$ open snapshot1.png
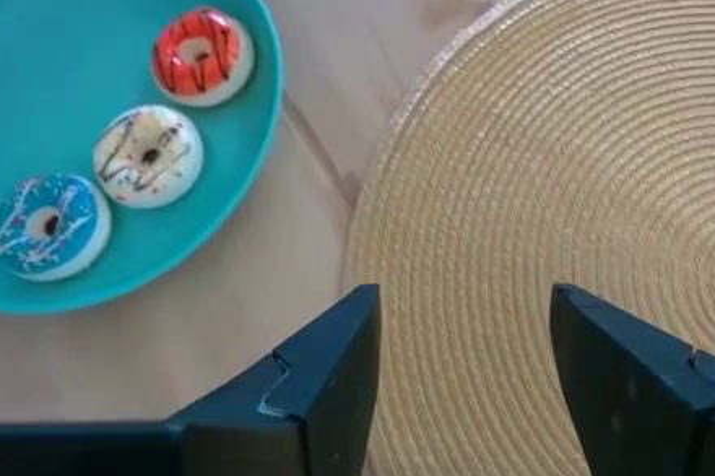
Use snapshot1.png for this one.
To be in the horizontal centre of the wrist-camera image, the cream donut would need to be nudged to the right.
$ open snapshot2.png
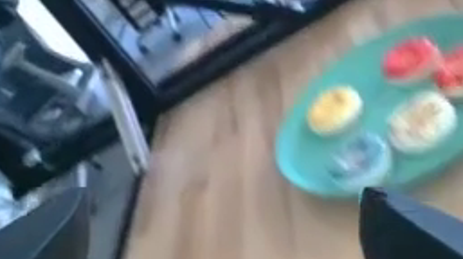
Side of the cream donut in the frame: right.
